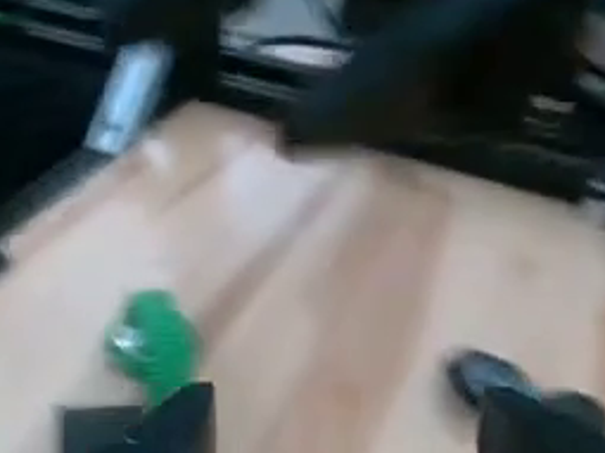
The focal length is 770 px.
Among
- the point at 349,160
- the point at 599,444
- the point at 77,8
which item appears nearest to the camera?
the point at 599,444

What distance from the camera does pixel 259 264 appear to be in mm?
439

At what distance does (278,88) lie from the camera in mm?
611

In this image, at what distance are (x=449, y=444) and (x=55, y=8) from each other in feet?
1.732

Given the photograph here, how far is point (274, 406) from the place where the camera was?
13.69 inches

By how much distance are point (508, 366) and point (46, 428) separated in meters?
0.213

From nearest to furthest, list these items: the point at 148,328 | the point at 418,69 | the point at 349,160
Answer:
the point at 418,69 < the point at 148,328 < the point at 349,160

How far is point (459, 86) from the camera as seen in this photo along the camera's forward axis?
178 mm

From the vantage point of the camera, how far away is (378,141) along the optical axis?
0.168 meters

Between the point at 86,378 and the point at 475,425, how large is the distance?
0.180 meters

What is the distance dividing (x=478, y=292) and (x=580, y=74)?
0.255 m

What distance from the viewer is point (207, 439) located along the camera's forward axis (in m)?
0.093

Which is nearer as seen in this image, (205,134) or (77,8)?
(205,134)

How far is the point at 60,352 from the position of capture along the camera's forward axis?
14.19 inches

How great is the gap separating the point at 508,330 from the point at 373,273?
81mm

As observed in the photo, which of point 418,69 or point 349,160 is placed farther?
point 349,160

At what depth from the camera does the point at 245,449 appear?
12.81 inches

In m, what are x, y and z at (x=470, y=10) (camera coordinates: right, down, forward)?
(0.035, -0.045, 0.166)

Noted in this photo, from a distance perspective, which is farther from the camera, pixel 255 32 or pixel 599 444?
pixel 255 32

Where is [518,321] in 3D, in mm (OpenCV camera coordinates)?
(117, 52, 422)

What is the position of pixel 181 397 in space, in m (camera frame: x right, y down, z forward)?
(-0.016, 0.023, 0.100)

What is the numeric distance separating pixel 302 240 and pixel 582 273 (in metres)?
0.168

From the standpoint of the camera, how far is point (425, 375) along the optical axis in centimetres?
37.7
